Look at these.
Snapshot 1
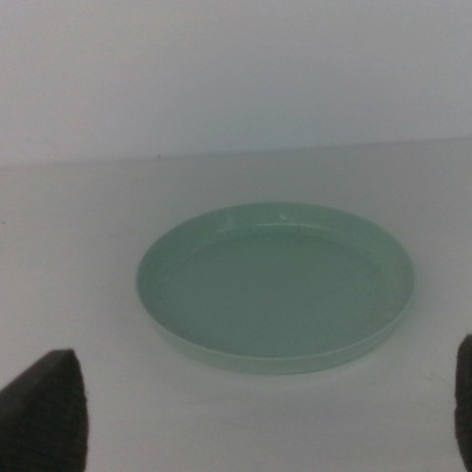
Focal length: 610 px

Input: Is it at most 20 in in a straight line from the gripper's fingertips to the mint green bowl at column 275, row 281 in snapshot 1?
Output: yes
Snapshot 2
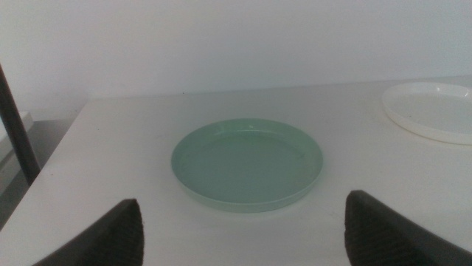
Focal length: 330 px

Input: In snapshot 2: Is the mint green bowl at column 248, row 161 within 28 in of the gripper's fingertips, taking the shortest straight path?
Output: yes
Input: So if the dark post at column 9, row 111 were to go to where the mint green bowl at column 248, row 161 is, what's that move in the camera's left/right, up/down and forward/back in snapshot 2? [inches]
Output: 10.8 in right / 2.4 in down / 1.6 in forward
